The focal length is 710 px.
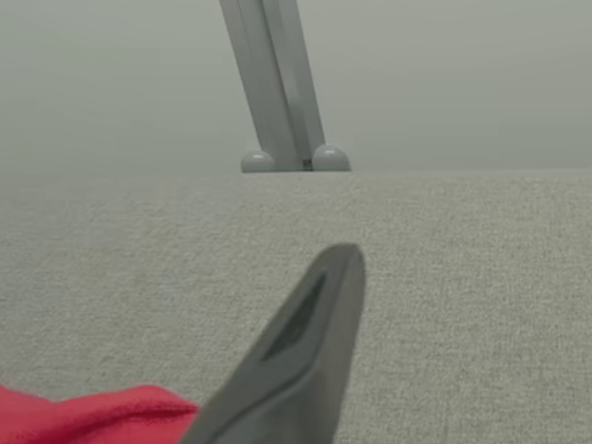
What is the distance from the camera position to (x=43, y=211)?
1.594 feet

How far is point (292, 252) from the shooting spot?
15.08 inches

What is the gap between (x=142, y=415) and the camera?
26.2 cm

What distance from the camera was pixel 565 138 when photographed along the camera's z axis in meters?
0.68

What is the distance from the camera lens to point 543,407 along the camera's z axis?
0.26 meters

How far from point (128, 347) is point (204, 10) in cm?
46.7

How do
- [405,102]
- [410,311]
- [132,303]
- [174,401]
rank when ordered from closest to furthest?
1. [174,401]
2. [410,311]
3. [132,303]
4. [405,102]

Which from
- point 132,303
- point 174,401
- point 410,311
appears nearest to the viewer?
point 174,401

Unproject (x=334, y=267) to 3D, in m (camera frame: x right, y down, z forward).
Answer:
(0.005, 0.006, 0.100)

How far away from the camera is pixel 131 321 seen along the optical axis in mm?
356

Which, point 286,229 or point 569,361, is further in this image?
point 286,229

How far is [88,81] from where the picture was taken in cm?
81.5

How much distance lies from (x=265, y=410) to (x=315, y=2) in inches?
25.96

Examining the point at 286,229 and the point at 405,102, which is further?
the point at 405,102

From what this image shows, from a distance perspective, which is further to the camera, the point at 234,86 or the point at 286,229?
the point at 234,86

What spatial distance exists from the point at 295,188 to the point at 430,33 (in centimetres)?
29.8

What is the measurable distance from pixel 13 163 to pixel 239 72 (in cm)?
30.6

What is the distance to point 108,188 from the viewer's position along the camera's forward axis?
0.51 m

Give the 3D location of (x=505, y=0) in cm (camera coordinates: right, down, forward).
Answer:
(18.7, -20.5, 62.7)

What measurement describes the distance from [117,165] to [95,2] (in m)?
0.18

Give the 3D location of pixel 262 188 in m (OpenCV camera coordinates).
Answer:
(-0.019, -0.021, 0.463)

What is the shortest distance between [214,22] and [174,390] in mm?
498

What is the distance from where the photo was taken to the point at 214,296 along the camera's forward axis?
359 millimetres
